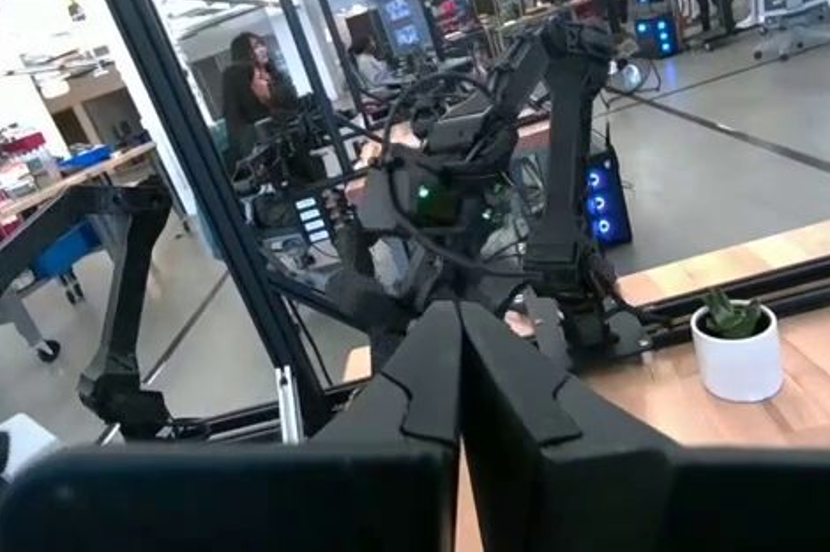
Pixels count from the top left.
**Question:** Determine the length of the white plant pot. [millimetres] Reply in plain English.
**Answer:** I'd guess 102 mm.

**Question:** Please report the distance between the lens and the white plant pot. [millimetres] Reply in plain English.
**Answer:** Close to 537 mm.

